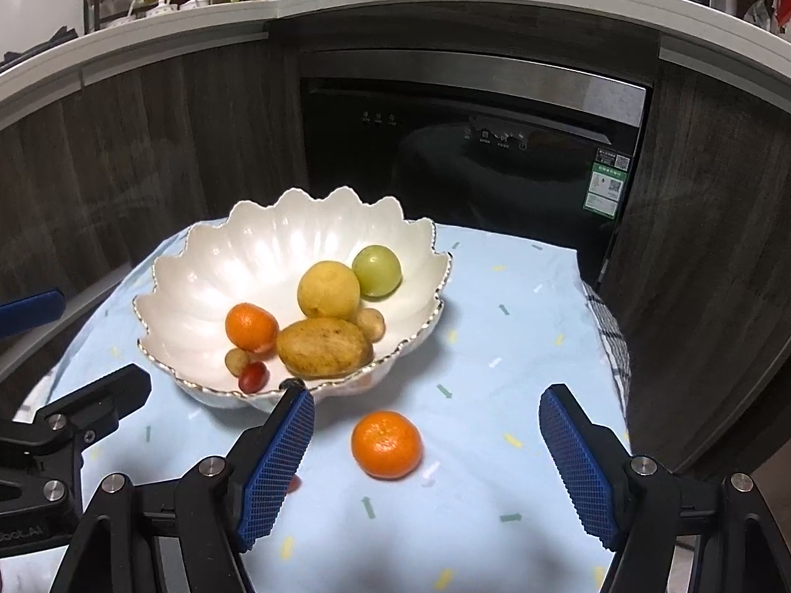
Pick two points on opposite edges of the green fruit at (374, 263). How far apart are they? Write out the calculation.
Real size ~ 4.8 cm
Endpoints: (368, 246), (387, 294)
Apparent size = sqrt((387 - 368)**2 + (294 - 246)**2) = 52 px
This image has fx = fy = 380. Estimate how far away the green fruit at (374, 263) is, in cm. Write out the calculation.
Depth = focal length * real size / apparent size = 380 * 4.8 / 52 = 35.1 cm
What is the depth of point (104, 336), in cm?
29.1
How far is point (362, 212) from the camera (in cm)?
39.9
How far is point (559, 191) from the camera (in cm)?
45.8
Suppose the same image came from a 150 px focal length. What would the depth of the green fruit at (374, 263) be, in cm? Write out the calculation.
Depth = focal length * real size / apparent size = 150 * 4.8 / 52 = 13.8 cm
